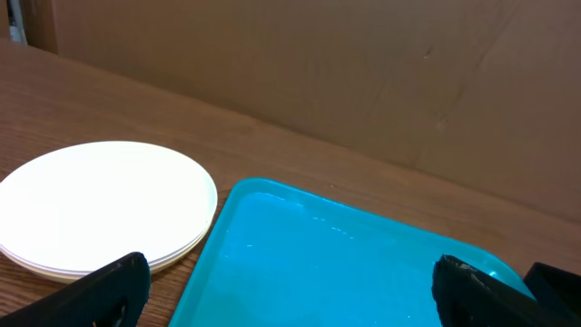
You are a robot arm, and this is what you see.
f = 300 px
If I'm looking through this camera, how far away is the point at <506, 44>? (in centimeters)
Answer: 50.8 centimeters
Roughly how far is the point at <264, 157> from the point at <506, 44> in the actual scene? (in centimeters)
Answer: 46.3 centimeters
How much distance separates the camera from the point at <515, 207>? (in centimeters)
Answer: 64.8 centimeters
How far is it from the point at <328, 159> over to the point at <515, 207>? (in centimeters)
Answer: 45.1 centimeters
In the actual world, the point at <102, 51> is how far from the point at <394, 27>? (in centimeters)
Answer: 55.0 centimeters
